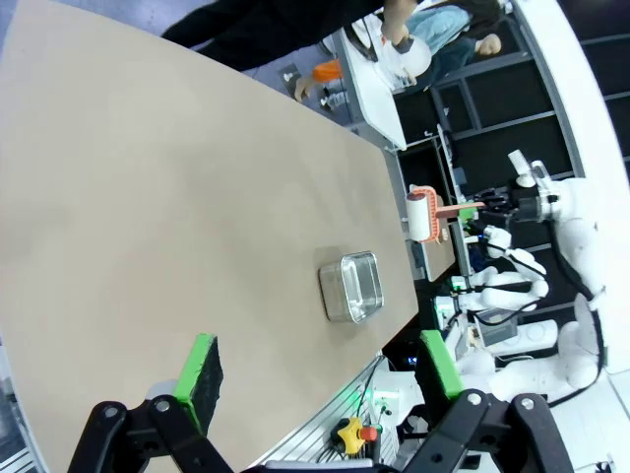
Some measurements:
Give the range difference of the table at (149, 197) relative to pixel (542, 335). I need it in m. -3.50
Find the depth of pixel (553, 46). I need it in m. 3.03
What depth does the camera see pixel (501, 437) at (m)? 0.09
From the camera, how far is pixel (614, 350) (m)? 3.03
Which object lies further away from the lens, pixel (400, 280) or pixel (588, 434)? pixel (588, 434)
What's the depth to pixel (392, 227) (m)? 1.11
